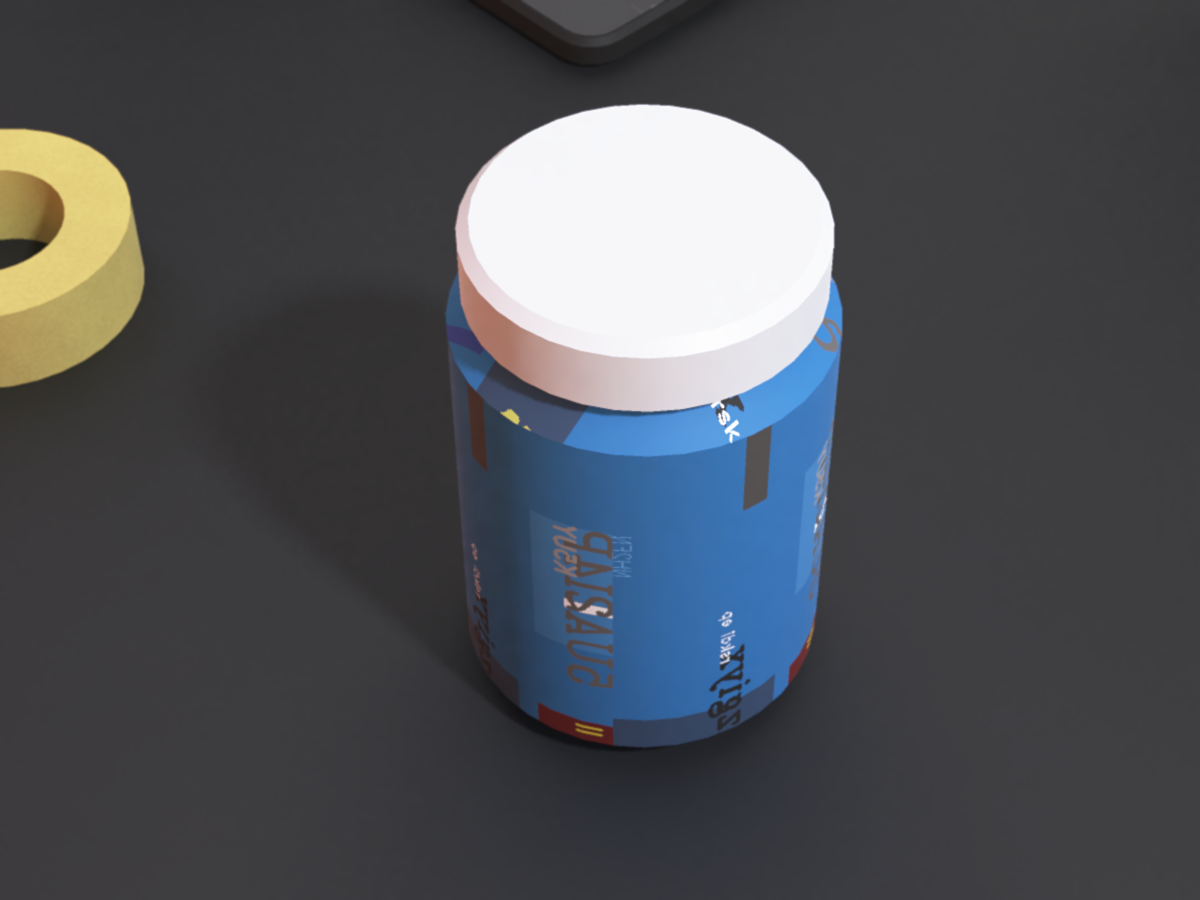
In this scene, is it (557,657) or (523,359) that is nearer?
(523,359)

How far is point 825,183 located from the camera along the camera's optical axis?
1.687 ft

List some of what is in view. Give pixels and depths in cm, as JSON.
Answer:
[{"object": "jar", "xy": [643, 419], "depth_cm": 35.0}]

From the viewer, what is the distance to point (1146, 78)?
1.767ft

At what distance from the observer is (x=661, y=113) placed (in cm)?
37.4

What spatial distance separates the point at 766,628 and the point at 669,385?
0.065 m

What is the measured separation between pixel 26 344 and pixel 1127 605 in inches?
8.61

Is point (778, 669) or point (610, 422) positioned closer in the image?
point (610, 422)

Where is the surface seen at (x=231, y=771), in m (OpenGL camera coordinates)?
(-0.064, -0.056, -0.408)

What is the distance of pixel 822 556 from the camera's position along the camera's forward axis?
441mm

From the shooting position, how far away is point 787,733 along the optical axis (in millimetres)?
413

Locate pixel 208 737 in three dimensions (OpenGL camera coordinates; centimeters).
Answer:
(-6.9, -5.0, -41.3)

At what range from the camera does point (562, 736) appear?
413 millimetres

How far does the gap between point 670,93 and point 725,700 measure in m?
0.184

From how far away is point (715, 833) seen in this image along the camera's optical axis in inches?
15.69

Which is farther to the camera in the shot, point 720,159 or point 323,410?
point 323,410

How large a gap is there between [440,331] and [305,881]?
13.3 centimetres

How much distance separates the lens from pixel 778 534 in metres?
0.376
